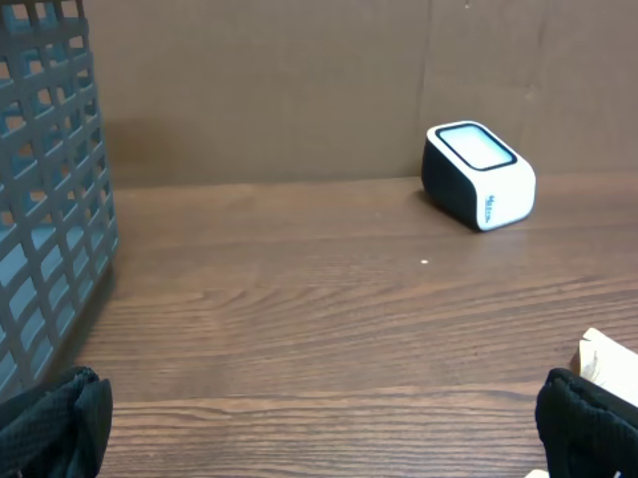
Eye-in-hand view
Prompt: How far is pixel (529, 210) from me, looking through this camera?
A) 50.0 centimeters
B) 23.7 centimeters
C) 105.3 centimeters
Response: A

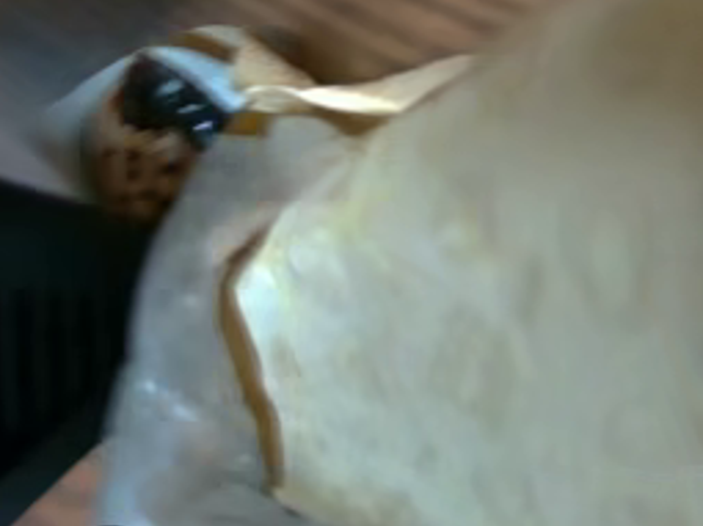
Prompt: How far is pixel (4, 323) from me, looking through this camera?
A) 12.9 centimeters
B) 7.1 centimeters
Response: A

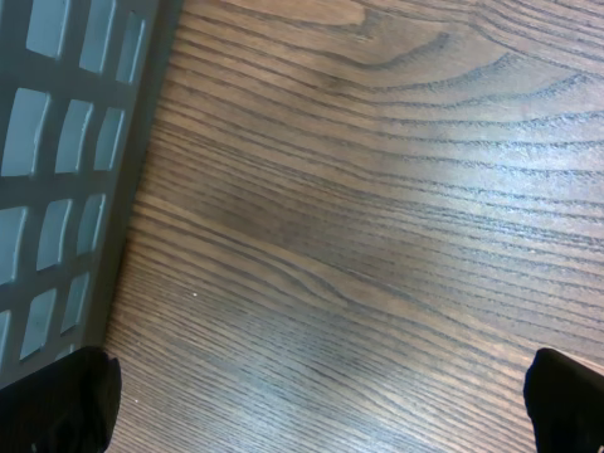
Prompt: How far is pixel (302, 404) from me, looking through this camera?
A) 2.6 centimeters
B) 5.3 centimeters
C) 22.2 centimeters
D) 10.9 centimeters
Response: C

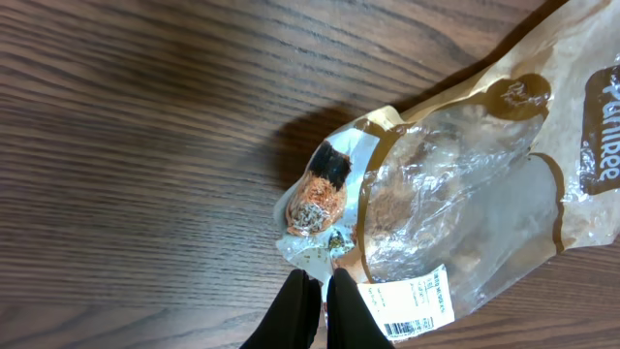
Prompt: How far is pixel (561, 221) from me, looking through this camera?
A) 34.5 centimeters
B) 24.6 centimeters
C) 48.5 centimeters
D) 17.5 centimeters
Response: D

